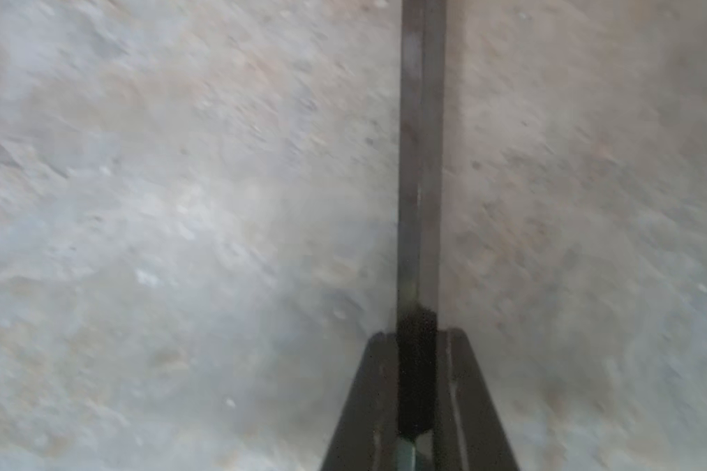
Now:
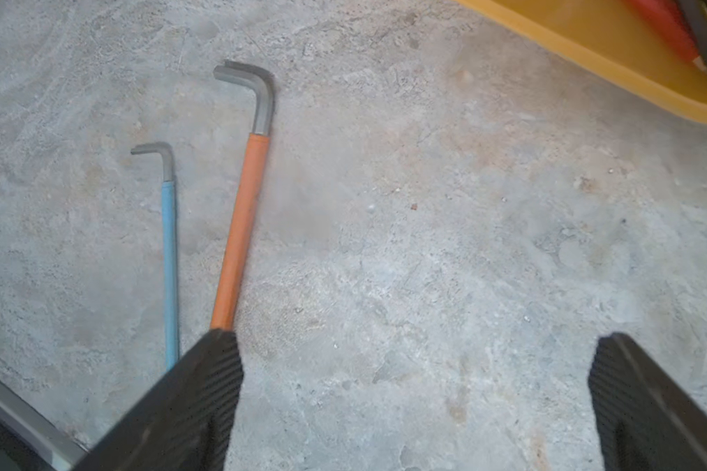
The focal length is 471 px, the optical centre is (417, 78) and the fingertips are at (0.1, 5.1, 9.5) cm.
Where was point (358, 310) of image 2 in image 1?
[291, 311]
